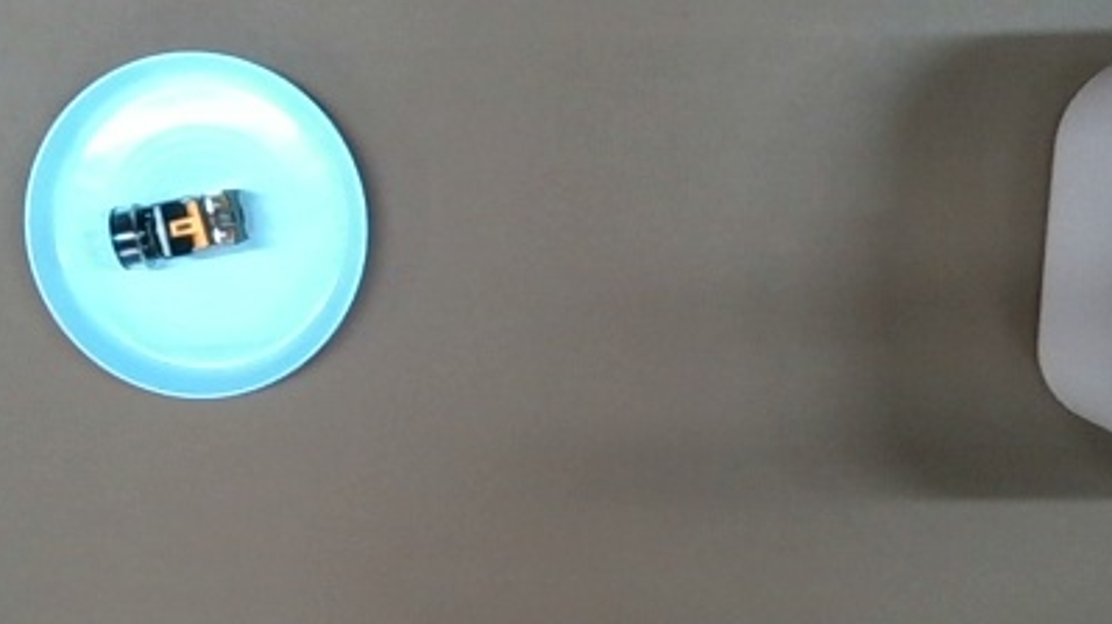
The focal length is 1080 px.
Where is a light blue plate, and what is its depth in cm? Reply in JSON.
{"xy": [176, 126], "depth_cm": 58.0}
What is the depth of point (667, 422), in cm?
61.1
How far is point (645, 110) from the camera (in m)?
0.58
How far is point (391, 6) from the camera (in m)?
0.57
